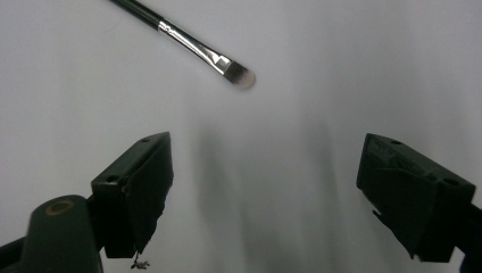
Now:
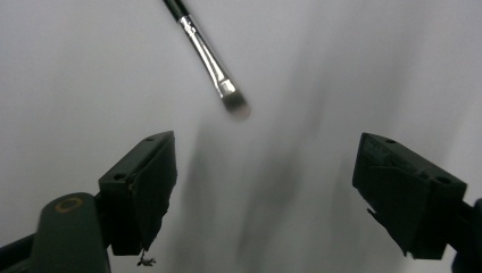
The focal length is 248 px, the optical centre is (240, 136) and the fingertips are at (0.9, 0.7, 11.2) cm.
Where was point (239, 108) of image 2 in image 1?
[242, 76]
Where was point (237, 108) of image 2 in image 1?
[240, 77]
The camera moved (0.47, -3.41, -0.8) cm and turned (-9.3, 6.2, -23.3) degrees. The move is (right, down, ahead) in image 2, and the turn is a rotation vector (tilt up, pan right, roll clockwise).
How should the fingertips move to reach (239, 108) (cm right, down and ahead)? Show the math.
In image 1: (242, 76)
Lens distortion: small
Without the rotation = (242, 76) rotated by (9.3, -6.2, 23.3) degrees = (248, 33)
Shift in y = 33 - 108 = -75 px
Pixels from centre = 33 - 136 = -103 px
Depth = (focal length × move down - pixels from centre × move ahead) / shift = (248 × (-3.41) - (-103) × (-0.8)) / (-75) = (-845.68 - 82.4) / (-75) = -928.08 / (-75) = 12.4 cm
Right of the camera = (x - centre x) × depth / focal length = (239 - 240) × 12.4 / 248 = -0.1 cm
Down from the camera = (y - centre y) × depth / focal length = (108 - 136) × 12.4 / 248 = -1.4 cm
From the fingertips = (right, down, depth) - fingertips = (-0.1, -1.4, 12.4) - (0.9, 0.7, 11.2) = (-1.0, -2.1, 1.2) cm
Between the fingers? no
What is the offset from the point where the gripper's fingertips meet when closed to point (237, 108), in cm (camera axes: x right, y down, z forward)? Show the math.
In image 1: (240, 77)
Lens distortion: small
Without the rotation = (240, 77) rotated by (9.3, -6.2, 23.3) degrees = (246, 33)
Shift in y = 33 - 108 = -75 px
Pixels from centre = 33 - 136 = -103 px
Depth = (focal length × move down - pixels from centre × move ahead) / shift = (248 × (-3.41) - (-103) × (-0.8)) / (-75) = (-845.68 - 82.4) / (-75) = -928.08 / (-75) = 12.4 cm
Right of the camera = (x - centre x) × depth / focal length = (237 - 240) × 12.4 / 248 = -0.2 cm
Down from the camera = (y - centre y) × depth / focal length = (108 - 136) × 12.4 / 248 = -1.4 cm
From the fingertips = (right, down, depth) - fingertips = (-0.2, -1.4, 12.4) - (0.9, 0.7, 11.2) = (-1.1, -2.1, 1.2) cm
Between the fingers? no
